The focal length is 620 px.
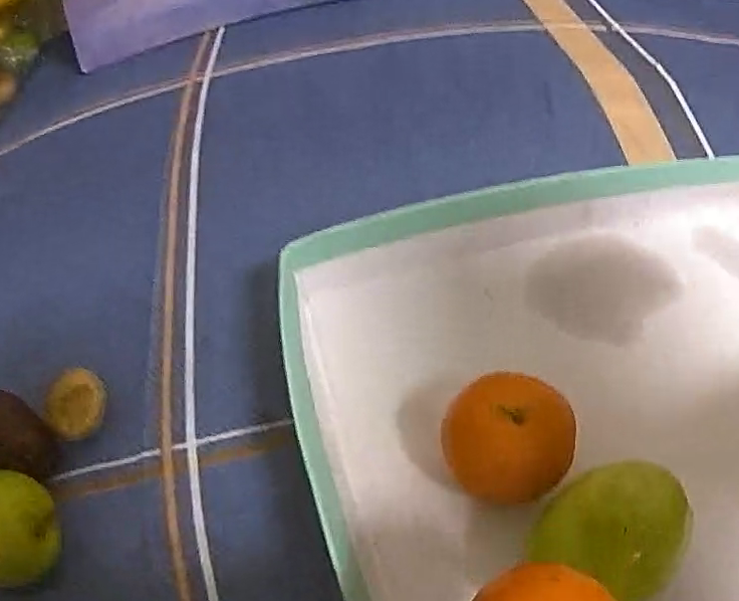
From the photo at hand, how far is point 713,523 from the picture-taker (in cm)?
16.2

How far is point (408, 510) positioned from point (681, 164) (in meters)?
0.169

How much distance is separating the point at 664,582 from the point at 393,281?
0.141 metres

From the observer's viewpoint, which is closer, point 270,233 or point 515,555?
point 515,555

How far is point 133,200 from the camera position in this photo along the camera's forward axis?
0.921 ft

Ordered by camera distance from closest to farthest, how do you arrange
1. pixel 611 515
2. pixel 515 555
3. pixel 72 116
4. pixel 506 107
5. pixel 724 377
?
pixel 611 515, pixel 515 555, pixel 724 377, pixel 506 107, pixel 72 116

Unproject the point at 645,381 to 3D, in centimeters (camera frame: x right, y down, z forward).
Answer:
(9.4, 2.6, 19.5)

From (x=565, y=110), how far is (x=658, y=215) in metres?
0.077

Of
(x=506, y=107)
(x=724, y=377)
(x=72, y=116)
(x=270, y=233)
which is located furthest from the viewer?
(x=72, y=116)

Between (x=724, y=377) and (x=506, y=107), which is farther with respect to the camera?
(x=506, y=107)

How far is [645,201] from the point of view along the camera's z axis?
0.757 feet

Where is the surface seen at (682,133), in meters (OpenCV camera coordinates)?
(0.143, -0.090, 0.267)

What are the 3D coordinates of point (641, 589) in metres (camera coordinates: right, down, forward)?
(0.067, 0.071, 0.130)

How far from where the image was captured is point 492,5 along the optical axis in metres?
0.357

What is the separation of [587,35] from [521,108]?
0.300ft

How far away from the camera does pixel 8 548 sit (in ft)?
0.543

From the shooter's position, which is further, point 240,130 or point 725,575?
point 240,130

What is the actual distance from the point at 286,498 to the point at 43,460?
9.5 centimetres

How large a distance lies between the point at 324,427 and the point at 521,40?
24.9 cm

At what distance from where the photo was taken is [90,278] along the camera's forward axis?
25.7cm

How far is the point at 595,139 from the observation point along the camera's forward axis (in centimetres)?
26.6

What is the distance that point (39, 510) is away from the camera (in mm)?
177

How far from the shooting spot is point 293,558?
0.581 feet
